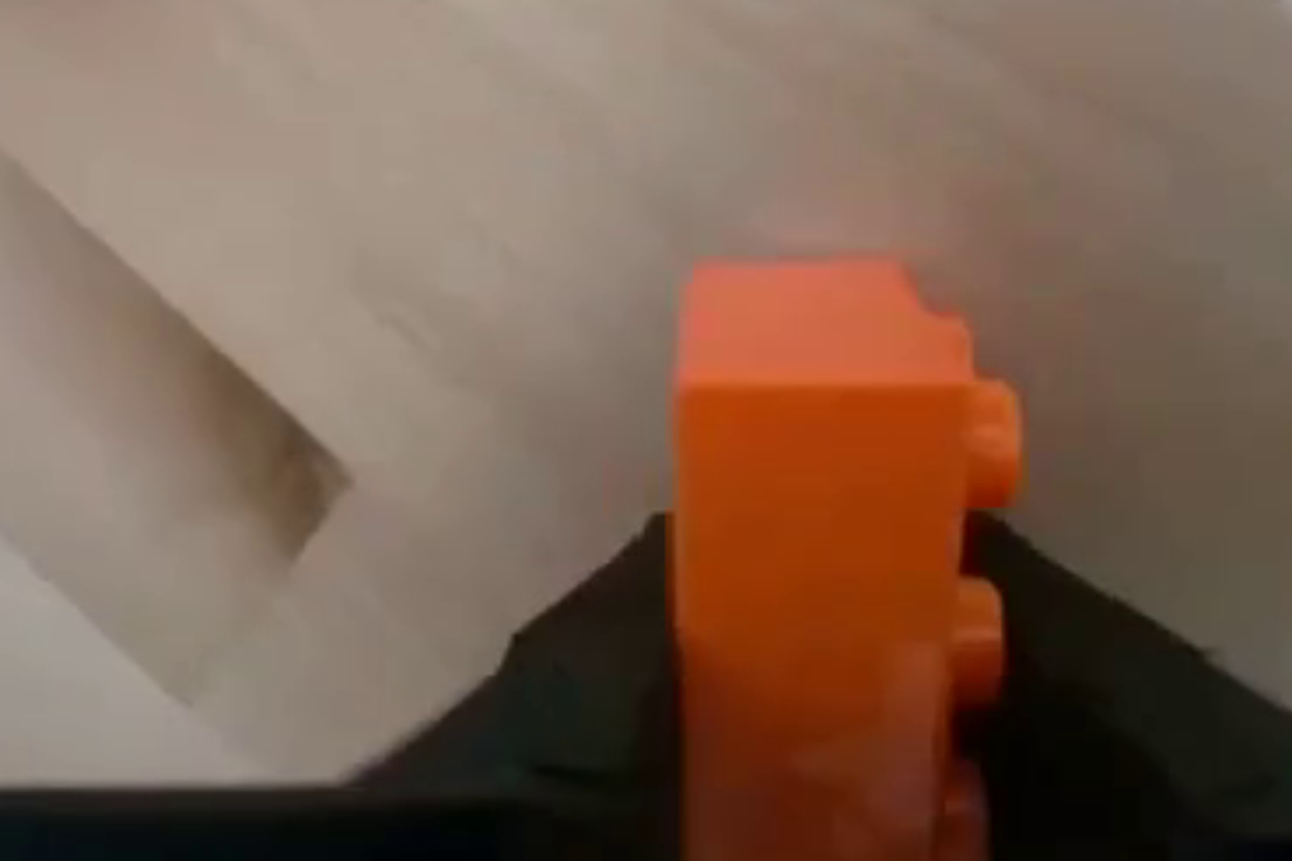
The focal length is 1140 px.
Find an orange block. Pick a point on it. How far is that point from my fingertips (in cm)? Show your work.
Where the fingertips would meet: at (838, 552), depth ≈ 10.9 cm
Orange block: at (842, 421), depth ≈ 7.4 cm
Ahead = object depth - fingertip depth = 7.4 - 10.9 = -3.5 cm
Right of the fingertips ≈ -0.3 cm
Down from the fingertips ≈ -1.4 cm
Straight-line distance = √(ahead² + right² + down²) = √((-3.5)² + (-0.3)² + (-1.4)²) = 3.8 cm
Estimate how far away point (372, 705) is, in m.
0.109
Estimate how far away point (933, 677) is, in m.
0.079
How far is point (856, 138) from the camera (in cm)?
8.2
